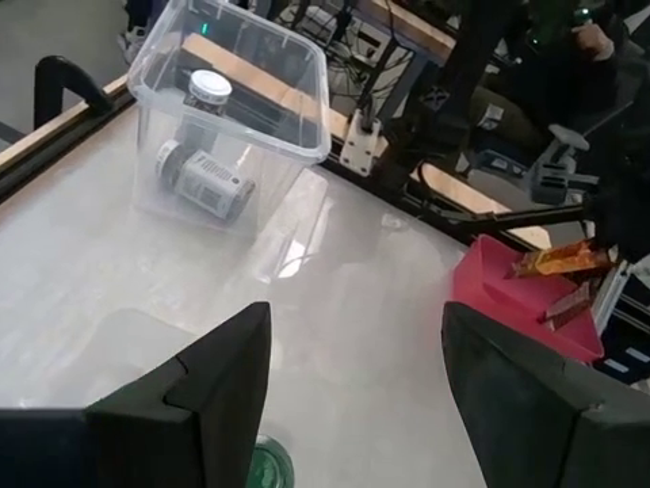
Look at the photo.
point (392, 258) distance from viewpoint:
60.1 cm
which nearer point (294, 311) or point (440, 27):
Point (294, 311)
larger camera distance point (522, 343) or point (179, 56):
Point (179, 56)
which farther point (106, 69) or point (129, 259):
Point (106, 69)
point (522, 343) ↔ point (392, 258) distance:
52.2 cm
